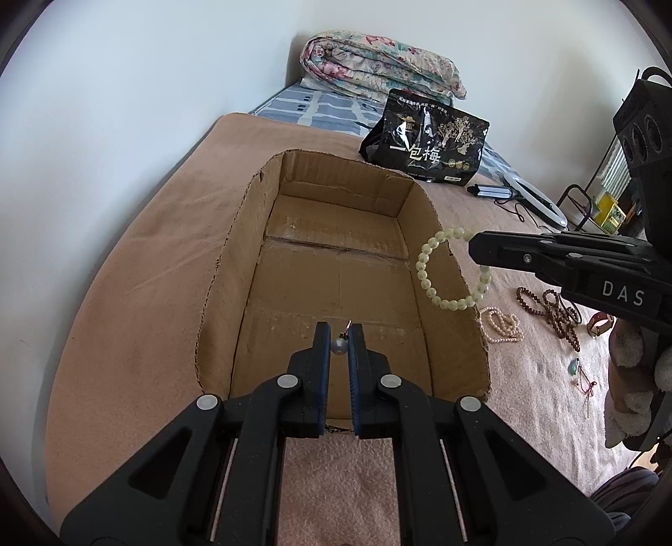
**Seen from the camera, which is farther off, pixel 540,267 or pixel 136,169?**
pixel 136,169

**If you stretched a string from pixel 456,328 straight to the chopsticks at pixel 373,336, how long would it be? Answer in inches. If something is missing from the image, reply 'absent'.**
absent

**What distance is the bed at pixel 138,268 from the camera at? Answer in inches. If something is missing from the image, reply 'absent'.**
7.6

**Where in the image can you see a small grey pearl earring? If something is missing from the image, reply 'absent'.**
338,345

**Locate a cardboard box and estimate the distance from the camera (inches). If something is missing from the image, reply 'absent'.**
336,268, 9.6 inches

